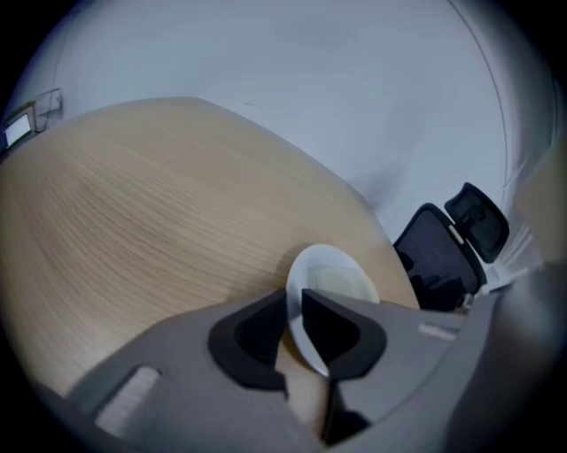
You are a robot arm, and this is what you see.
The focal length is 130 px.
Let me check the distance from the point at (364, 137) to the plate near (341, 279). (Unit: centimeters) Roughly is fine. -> 63
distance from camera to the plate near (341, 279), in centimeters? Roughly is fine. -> 17
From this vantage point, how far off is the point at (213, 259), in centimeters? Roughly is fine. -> 11
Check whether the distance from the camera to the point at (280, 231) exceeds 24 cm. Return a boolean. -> False
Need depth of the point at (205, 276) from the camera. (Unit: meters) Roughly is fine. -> 0.09
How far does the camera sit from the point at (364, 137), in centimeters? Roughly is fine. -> 48
